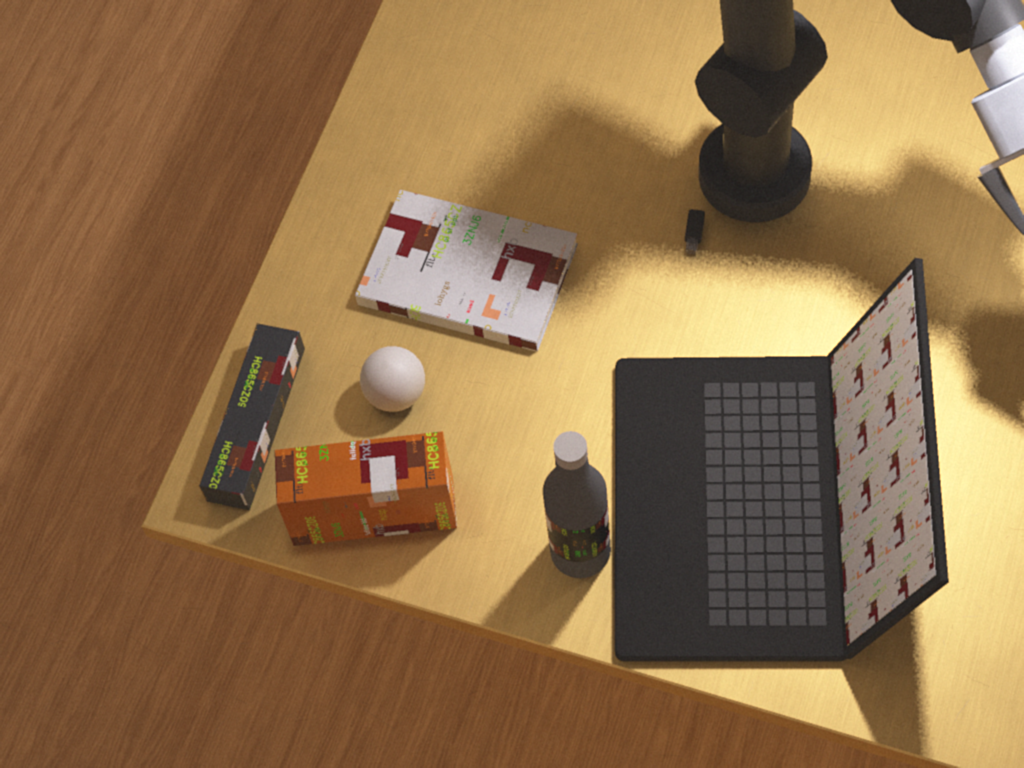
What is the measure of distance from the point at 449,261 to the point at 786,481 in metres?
0.430

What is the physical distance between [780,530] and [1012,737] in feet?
0.957

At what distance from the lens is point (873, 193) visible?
85.91 inches

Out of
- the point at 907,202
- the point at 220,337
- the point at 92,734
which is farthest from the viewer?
the point at 220,337

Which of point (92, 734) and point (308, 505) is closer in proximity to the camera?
point (308, 505)

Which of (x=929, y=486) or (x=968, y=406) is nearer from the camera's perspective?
(x=929, y=486)

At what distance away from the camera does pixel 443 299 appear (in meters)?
2.133

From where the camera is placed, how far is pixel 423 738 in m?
2.702

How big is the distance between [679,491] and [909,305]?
296mm

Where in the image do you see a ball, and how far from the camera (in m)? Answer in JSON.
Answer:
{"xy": [392, 378], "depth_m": 2.044}

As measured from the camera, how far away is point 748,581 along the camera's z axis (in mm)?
1968

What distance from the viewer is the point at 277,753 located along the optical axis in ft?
8.877

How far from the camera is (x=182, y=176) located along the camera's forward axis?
3156mm

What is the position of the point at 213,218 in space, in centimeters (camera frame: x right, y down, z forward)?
(-45.7, -25.3, 311.6)

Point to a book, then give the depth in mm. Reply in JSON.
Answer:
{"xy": [467, 270], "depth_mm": 2148}

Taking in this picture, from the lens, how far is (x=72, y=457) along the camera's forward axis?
9.636 feet

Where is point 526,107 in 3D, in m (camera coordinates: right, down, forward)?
(0.016, -0.308, 2.267)

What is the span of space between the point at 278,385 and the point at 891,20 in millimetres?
809

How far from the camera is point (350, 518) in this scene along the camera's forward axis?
6.522 ft
